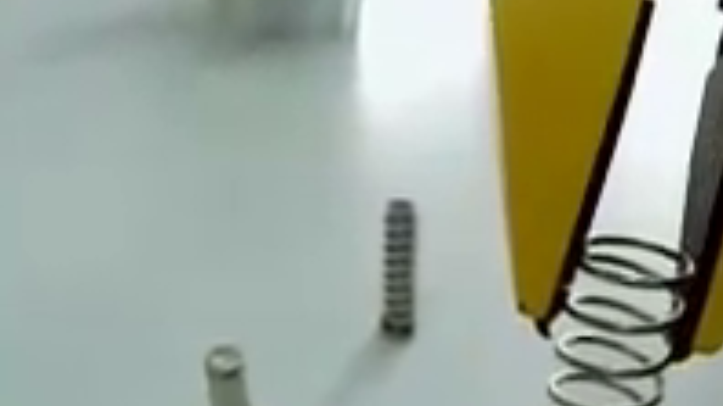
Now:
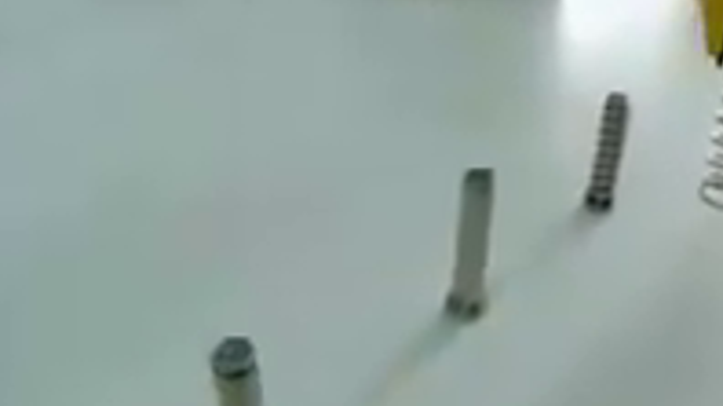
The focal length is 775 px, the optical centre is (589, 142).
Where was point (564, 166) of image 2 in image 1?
[355, 283]
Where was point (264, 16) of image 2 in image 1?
[31, 126]
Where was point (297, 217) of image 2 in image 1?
[53, 396]
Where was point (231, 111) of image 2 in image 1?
out of view
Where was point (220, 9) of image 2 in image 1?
out of view
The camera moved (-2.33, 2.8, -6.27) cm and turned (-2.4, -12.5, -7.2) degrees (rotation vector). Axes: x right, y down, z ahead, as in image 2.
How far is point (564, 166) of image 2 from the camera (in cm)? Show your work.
Same point in image 1: (355, 283)
Lens distortion: too large to triangulate
Depth ~ 41.9 cm
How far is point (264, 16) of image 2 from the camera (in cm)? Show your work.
Same point in image 1: (31, 126)
Lens distortion: too large to triangulate
Depth ~ 59.5 cm
